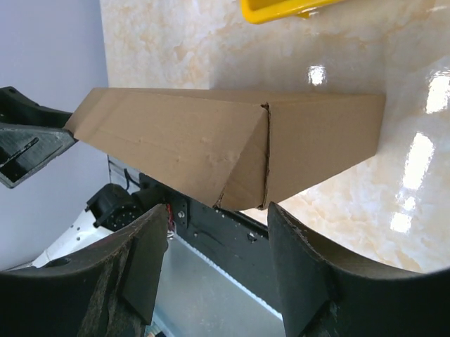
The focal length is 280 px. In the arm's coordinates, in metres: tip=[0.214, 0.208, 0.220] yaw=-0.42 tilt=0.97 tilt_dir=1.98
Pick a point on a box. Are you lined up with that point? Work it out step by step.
Box: pixel (236, 150)
Spot straight below the gripper: (218, 208)
Error right in the picture ~ 0.003 m
Error up in the picture ~ 0.031 m
Picture right, in the arm's axes = (cos(yaw), sin(yaw)) = (cos(-0.42), sin(-0.42)) = (0.913, -0.408)
Picture up, in the arm's axes = (-sin(yaw), cos(yaw)) = (0.408, 0.913)
Move = error right * picture right + error up * picture up = 0.003 * (0.913, -0.408) + 0.031 * (0.408, 0.913) = (0.015, 0.027) m
New position = tip + move = (0.214, 0.208) + (0.015, 0.027) = (0.229, 0.235) m
Length of the move = sqrt(0.015**2 + 0.027**2) = 0.031 m
Lined up (within 0.02 m)? 0.031 >= 0.02, so no
